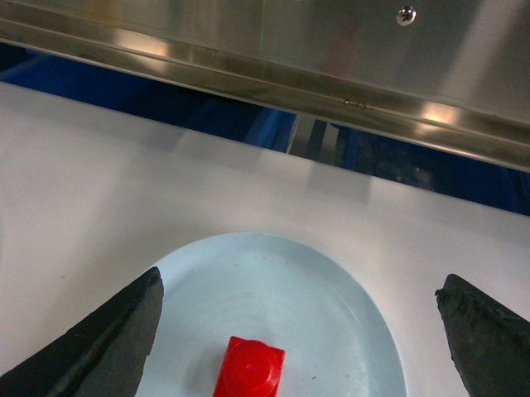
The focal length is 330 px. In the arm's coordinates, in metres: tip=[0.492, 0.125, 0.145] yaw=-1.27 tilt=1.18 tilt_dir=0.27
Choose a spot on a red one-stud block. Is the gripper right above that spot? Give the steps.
Red one-stud block: pixel (250, 370)
Where the gripper would land: (276, 343)
Error right in the picture ~ -0.012 m
Error up in the picture ~ -0.013 m
Picture right, in the arm's axes = (cos(yaw), sin(yaw)) = (cos(-1.27), sin(-1.27)) = (0.296, -0.955)
Picture up, in the arm's axes = (-sin(yaw), cos(yaw)) = (0.955, 0.296)
Move = error right * picture right + error up * picture up = -0.012 * (0.296, -0.955) + (-0.013) * (0.955, 0.296) = (-0.016, 0.008) m
New position = tip + move = (0.492, 0.125) + (-0.016, 0.008) = (0.476, 0.133) m
Length of the move = sqrt((-0.016)**2 + 0.008**2) = 0.018 m
Lined up (within 0.02 m)? 0.018 < 0.02, so yes
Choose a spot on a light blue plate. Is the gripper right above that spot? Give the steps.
Light blue plate: pixel (331, 305)
Where the gripper would land: (276, 343)
Error right in the picture ~ 0.043 m
Error up in the picture ~ 0.040 m
Picture right, in the arm's axes = (cos(yaw), sin(yaw)) = (cos(-1.27), sin(-1.27)) = (0.296, -0.955)
Picture up, in the arm's axes = (-sin(yaw), cos(yaw)) = (0.955, 0.296)
Move = error right * picture right + error up * picture up = 0.043 * (0.296, -0.955) + 0.040 * (0.955, 0.296) = (0.051, -0.029) m
New position = tip + move = (0.492, 0.125) + (0.051, -0.029) = (0.543, 0.096) m
Length of the move = sqrt(0.051**2 + (-0.029)**2) = 0.059 m
Lined up (within 0.02 m)? 0.059 >= 0.02, so no
